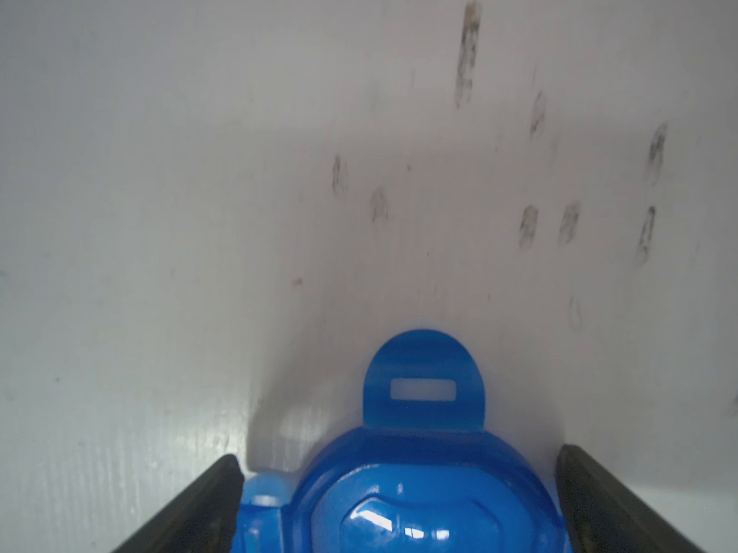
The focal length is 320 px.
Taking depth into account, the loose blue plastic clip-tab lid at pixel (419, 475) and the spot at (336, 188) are 0.074 m apart.
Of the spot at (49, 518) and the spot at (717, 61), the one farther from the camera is the spot at (49, 518).
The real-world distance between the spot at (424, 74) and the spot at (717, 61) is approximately 0.070 m.
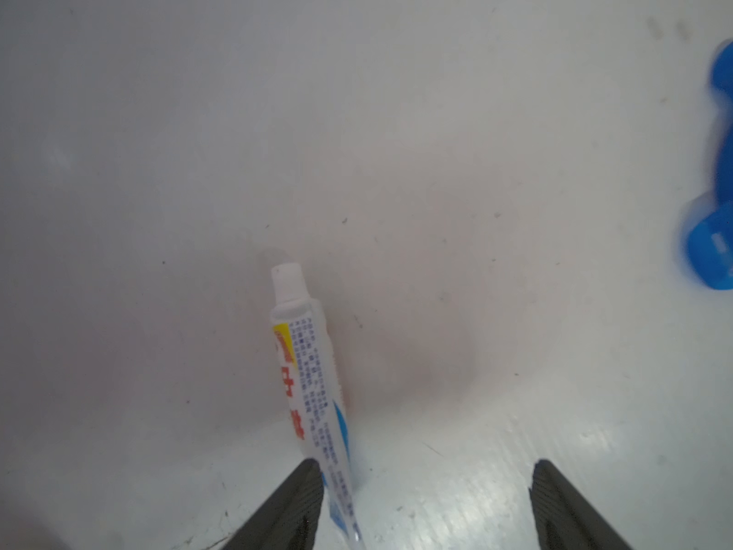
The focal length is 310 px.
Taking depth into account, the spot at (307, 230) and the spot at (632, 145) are 0.144 m apart.
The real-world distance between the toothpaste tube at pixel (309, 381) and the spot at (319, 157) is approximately 0.083 m.
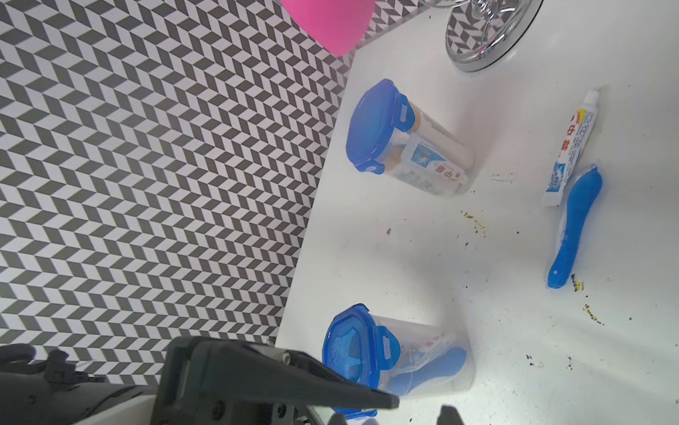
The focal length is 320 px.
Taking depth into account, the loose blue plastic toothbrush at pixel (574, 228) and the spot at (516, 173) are 0.090 m apart.
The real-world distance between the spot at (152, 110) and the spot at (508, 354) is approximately 0.702 m.
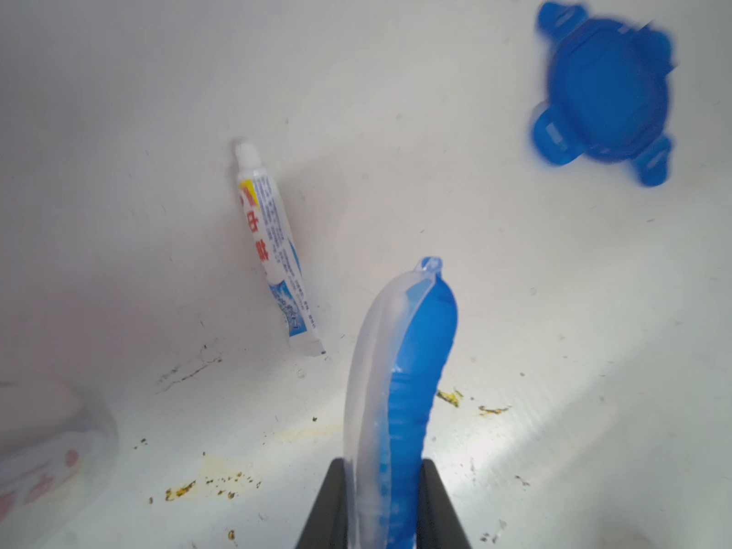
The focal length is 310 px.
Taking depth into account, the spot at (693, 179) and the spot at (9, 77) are 0.396 m apart.
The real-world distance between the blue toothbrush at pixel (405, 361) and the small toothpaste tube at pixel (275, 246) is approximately 0.102 m.
